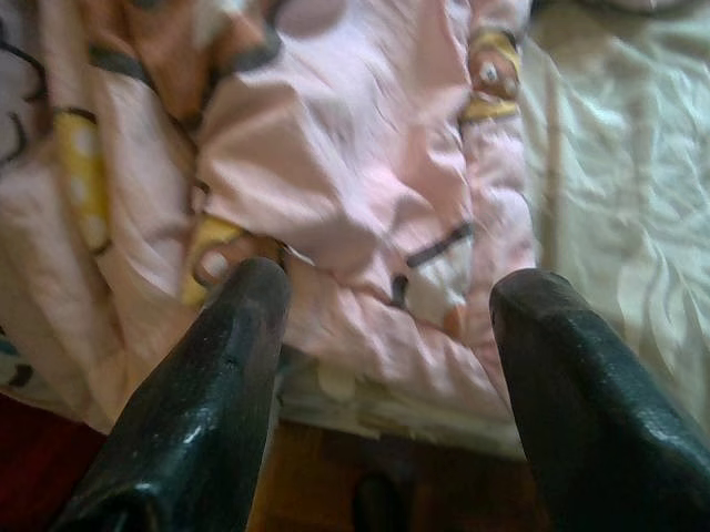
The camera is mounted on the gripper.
Looking at this photo, what's the depth of the surface at (347, 280)? Roughly 242 mm
I'd like to know which is nearer the camera: the surface at (353, 217) or the surface at (474, 151). The surface at (353, 217)
the camera and the surface at (580, 182) less than 590 mm apart? Return a boolean. True
Between the surface at (671, 114) and the surface at (215, 58), which is nearer the lens? The surface at (215, 58)
